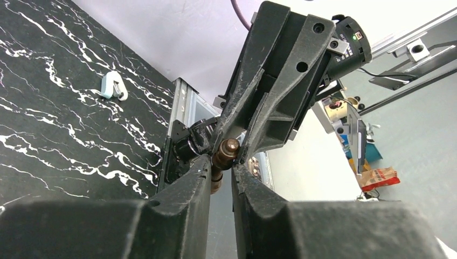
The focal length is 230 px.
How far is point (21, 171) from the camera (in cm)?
33.1
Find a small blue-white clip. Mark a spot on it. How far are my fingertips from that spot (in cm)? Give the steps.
Where the fingertips would meet: at (220, 159), depth ≈ 14.9 cm
Small blue-white clip: at (113, 86), depth ≈ 51.2 cm
Forward = object depth − fingertip depth = 51.2 − 14.9 = 36.3 cm
Right of the fingertips ≈ -24.2 cm
Down from the fingertips ≈ -11.7 cm
Total distance = √(forward² + right² + down²) = √(36.3² + (-24.2)² + (-11.7)²) = 45.2 cm
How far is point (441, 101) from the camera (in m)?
2.496
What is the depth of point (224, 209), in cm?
66.2
